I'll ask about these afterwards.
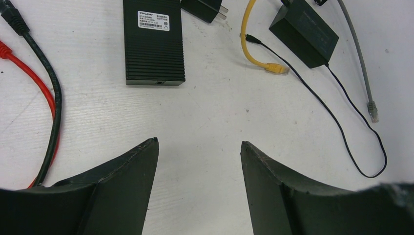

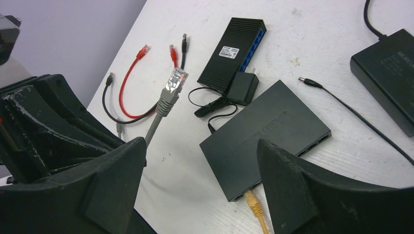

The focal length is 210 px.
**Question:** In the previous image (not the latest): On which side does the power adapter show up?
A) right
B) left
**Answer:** A

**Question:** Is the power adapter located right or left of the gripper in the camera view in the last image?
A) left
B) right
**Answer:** B

